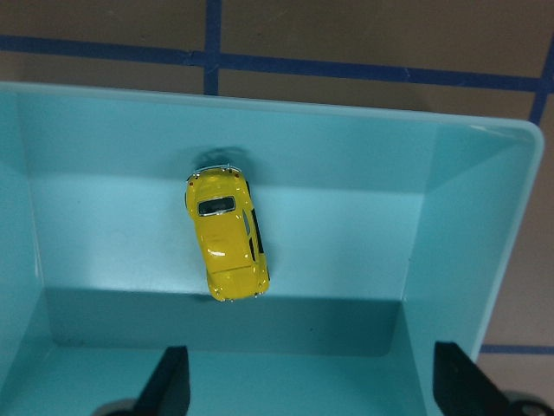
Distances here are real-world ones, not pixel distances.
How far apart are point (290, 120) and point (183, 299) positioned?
0.171 m

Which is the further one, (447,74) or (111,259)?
(111,259)

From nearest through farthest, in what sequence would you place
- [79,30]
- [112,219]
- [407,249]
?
1. [79,30]
2. [112,219]
3. [407,249]

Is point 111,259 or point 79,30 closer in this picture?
point 79,30

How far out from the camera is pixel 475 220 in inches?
9.78

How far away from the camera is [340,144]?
29.4 centimetres

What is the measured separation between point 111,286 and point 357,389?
0.221m

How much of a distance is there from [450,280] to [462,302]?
19 mm

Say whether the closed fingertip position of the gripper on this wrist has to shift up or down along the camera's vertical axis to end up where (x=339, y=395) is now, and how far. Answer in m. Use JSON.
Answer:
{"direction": "down", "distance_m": 0.095}

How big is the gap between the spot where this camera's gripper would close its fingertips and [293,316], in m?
0.190

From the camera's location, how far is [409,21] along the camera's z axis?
27.0cm

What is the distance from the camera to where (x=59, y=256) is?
1.043 ft

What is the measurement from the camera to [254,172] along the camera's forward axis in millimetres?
299

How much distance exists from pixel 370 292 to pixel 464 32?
0.209 meters

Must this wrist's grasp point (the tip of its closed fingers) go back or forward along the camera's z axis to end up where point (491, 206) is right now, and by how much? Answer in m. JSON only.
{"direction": "forward", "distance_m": 0.075}

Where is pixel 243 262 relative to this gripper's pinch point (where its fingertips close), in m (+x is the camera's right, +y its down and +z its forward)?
(-0.037, -0.019, 0.129)

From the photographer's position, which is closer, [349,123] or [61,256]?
[349,123]

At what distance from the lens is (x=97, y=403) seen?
303 mm

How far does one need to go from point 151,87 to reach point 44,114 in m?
0.076

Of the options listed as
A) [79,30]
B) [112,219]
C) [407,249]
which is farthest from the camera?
[407,249]

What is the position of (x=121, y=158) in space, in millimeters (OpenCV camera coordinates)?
(-114, -36, 291)

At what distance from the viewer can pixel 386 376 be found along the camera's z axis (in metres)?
0.349

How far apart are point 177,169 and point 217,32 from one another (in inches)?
3.89

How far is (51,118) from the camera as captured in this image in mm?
278

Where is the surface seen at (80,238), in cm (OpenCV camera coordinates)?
(-15.4, 2.4, 31.3)

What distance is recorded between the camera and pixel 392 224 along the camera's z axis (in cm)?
32.0

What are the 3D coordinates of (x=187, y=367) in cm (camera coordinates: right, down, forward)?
(-3.3, 5.7, 14.6)
